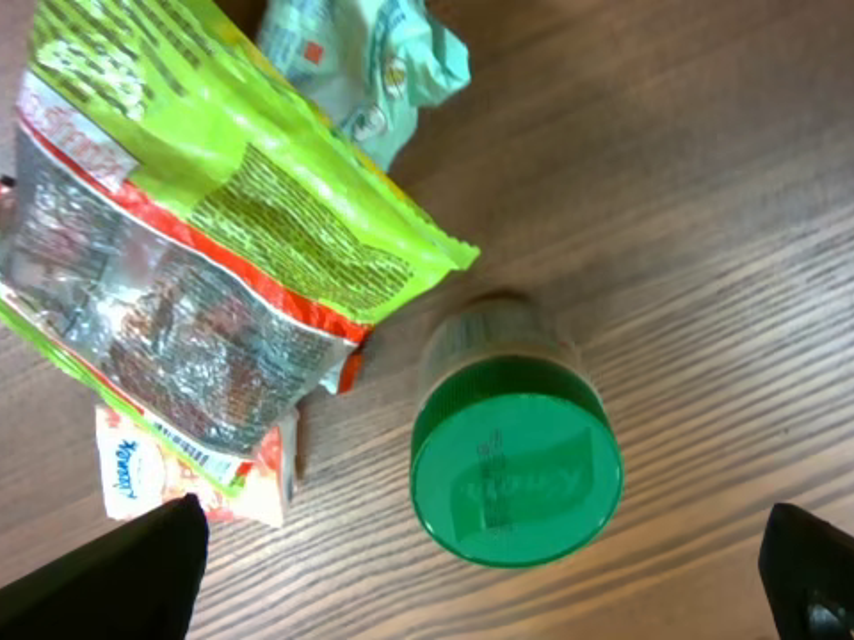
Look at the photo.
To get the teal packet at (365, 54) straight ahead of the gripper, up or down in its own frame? up
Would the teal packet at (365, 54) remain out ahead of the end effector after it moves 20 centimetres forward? no
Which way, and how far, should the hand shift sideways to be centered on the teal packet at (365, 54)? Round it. 0.04 metres left
